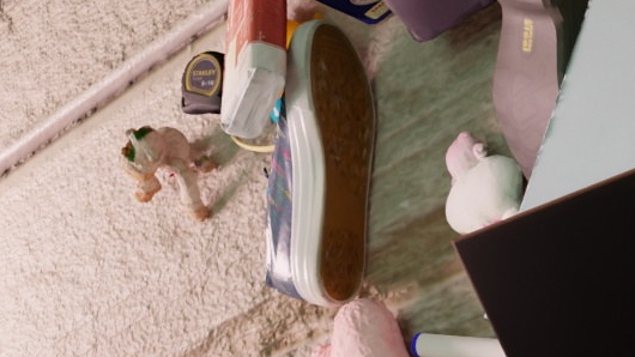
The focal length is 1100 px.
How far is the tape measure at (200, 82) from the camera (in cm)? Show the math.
Edges: (204, 51), (201, 114)
Physical size parallel to the image plane ≈ 5.9 cm
Size in the image = √((204 − 201)² + (114 − 51)²) = 63 px
Distance = focal length × physical size ÷ size in the image = 1100 × 5.9 ÷ 63 = 103.0 cm
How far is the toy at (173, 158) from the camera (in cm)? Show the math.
Edges: (122, 166), (217, 166)
Physical size parallel to the image plane ≈ 8.8 cm
Size in the image = 217 − 122 = 95 px
Distance = focal length × physical size ÷ size in the image = 1100 × 8.8 ÷ 95 = 101.9 cm
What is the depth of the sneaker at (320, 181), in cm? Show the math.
Edges: (331, 22), (307, 302)
Physical size parallel to the image plane ≈ 23.4 cm
Size in the image = √((331 − 307)² + (302 − 22)²) = 281 px
Distance = focal length × physical size ÷ size in the image = 1100 × 23.4 ÷ 281 = 91.6 cm
